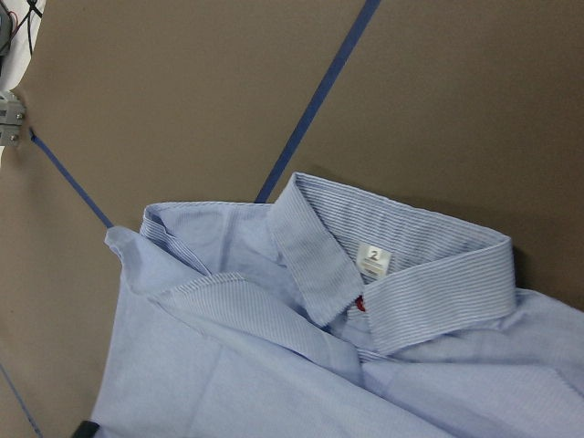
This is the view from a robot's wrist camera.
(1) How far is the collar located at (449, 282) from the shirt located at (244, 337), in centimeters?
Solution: ~16.8 cm
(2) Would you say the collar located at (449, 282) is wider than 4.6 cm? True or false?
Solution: true
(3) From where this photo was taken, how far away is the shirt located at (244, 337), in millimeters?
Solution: ~343 mm
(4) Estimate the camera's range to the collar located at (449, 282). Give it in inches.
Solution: ~10.5 in
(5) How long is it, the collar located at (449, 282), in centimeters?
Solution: ~16.8 cm
